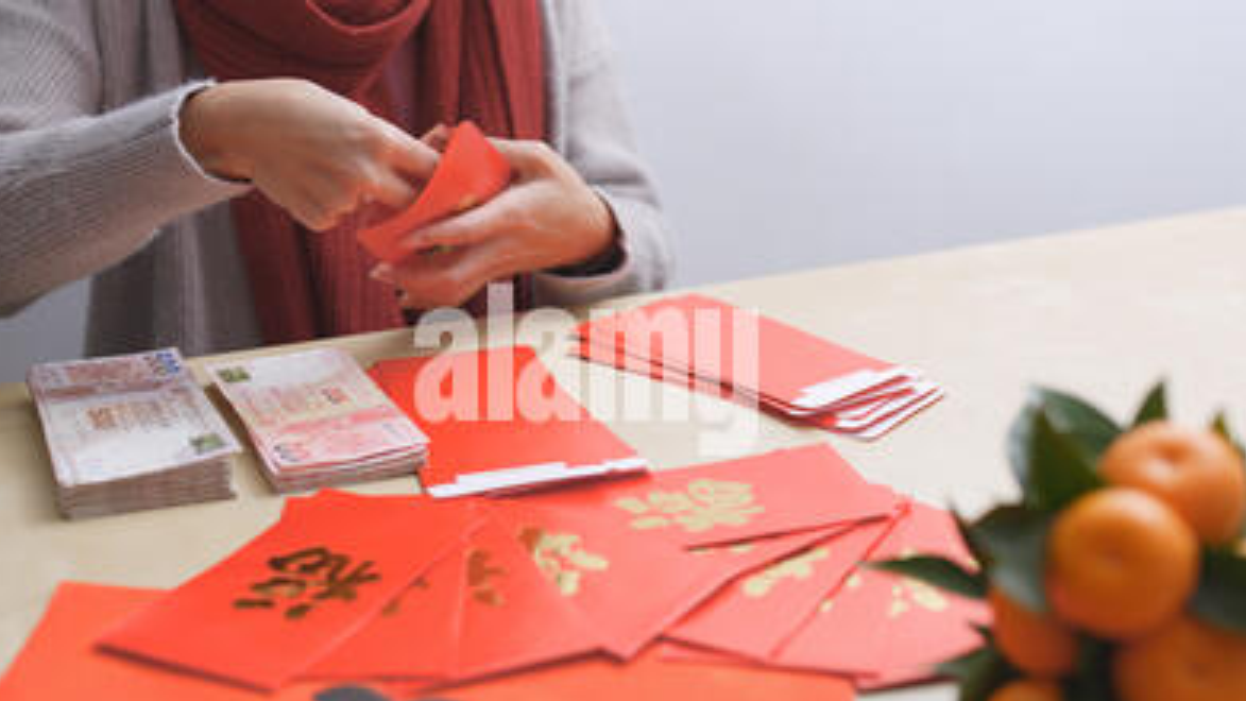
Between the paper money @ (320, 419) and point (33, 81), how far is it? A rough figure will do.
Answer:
Roughly 29 cm.
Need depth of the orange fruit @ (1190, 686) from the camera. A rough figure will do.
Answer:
Roughly 60 cm.
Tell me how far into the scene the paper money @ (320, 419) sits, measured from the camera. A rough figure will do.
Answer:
Roughly 94 cm.
